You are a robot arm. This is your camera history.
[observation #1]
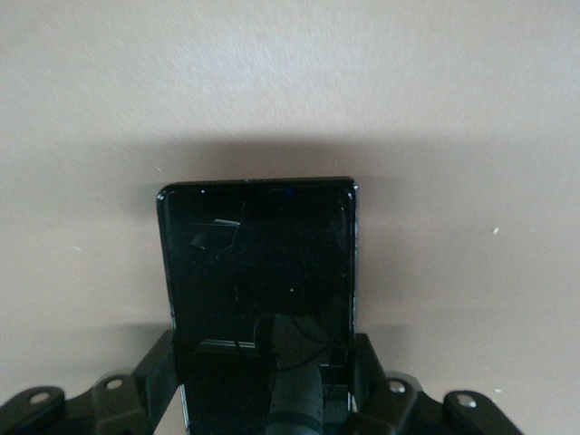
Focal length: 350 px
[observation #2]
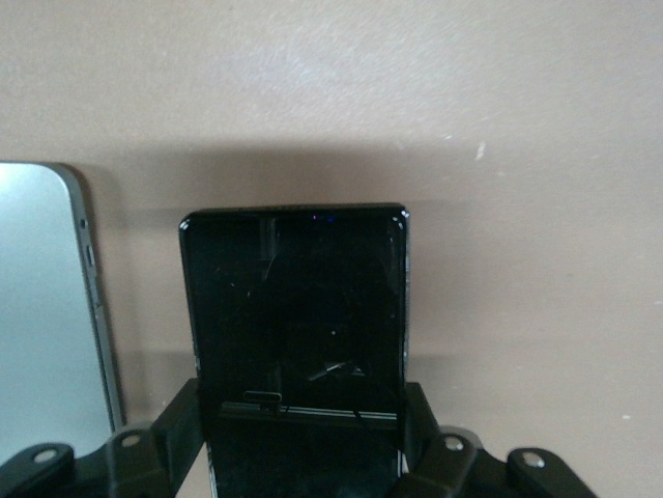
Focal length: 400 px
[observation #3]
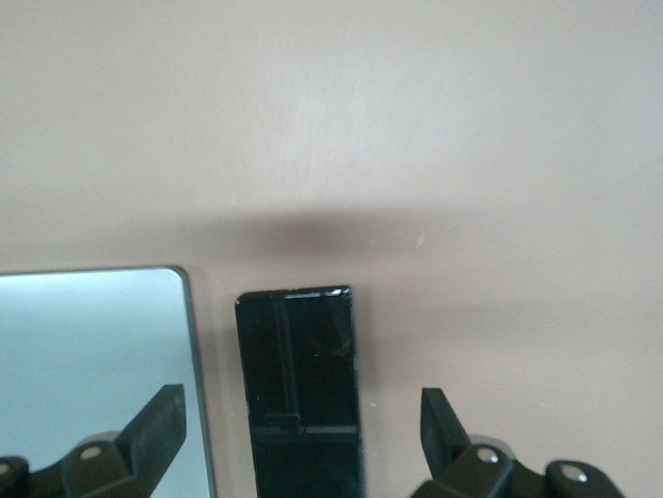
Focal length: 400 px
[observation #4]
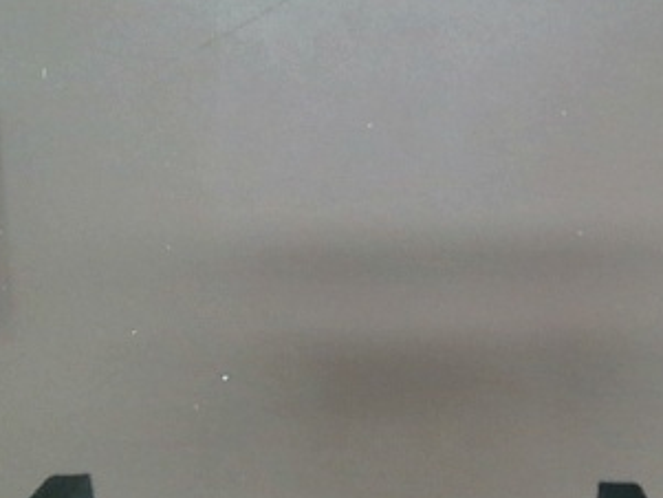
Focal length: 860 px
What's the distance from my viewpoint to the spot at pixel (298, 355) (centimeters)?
58.8
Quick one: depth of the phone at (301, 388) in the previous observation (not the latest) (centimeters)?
25.3
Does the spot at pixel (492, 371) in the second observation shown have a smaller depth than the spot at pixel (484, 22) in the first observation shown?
nope
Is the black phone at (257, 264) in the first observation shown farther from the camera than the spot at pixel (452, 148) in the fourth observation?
nope
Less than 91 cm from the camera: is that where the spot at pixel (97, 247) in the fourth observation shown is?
yep
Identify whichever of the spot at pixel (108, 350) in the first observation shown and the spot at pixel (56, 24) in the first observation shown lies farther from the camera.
spot at pixel (108, 350) in the first observation shown
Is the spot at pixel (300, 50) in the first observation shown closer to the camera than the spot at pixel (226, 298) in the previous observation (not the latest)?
yep
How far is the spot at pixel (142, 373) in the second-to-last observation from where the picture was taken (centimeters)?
25.5
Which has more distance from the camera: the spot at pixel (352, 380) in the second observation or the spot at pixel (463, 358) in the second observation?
spot at pixel (463, 358) in the second observation
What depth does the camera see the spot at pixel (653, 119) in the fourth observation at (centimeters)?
53.5
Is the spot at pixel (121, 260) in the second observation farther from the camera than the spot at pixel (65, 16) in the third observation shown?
nope
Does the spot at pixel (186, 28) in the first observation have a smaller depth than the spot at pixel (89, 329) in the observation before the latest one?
yep
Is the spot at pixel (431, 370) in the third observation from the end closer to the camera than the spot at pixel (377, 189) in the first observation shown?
nope
